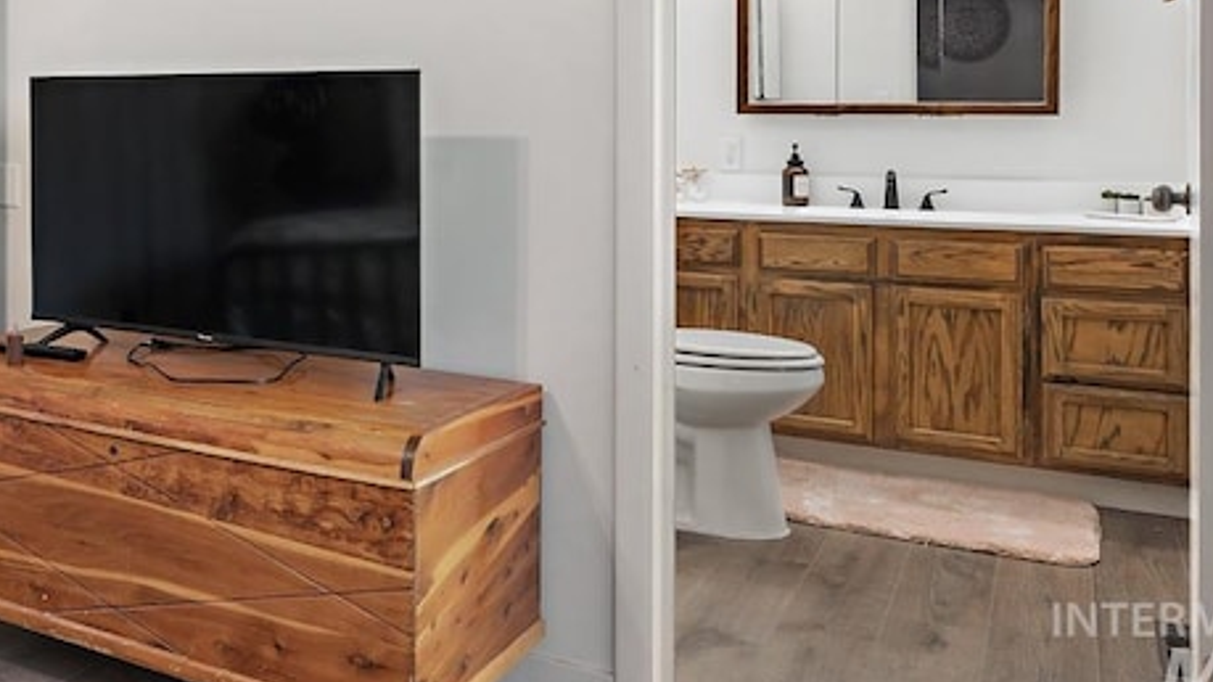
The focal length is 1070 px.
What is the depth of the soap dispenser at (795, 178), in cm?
401.6
